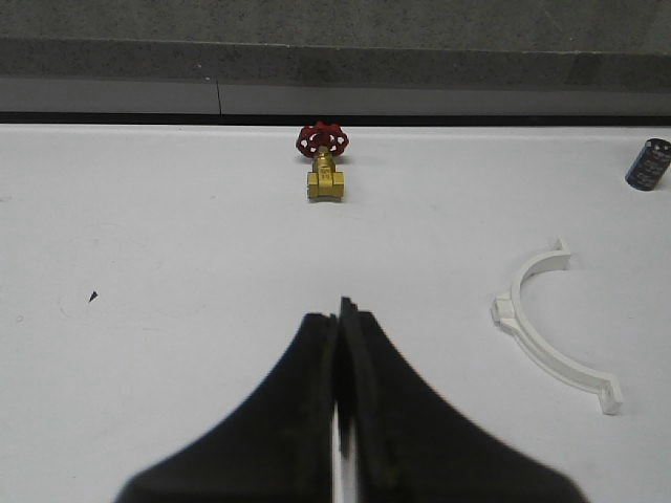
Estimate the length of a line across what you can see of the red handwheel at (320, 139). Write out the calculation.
Actual size ≈ 5.0 cm
Opposite edges: (296, 141), (346, 137)
Apparent size = √((346 - 296)² + (141 - 137)²) = 50 px
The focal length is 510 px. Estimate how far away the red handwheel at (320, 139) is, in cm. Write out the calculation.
Depth = focal length · actual size / apparent size = 510 · 5.0 / 50 = 51.0 cm
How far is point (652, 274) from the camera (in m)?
0.436
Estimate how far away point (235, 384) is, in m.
0.360
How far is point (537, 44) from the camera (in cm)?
52.5
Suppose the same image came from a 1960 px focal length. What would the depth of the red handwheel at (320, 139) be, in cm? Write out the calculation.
Depth = focal length · actual size / apparent size = 1960 · 5.0 / 50 = 196.0 cm
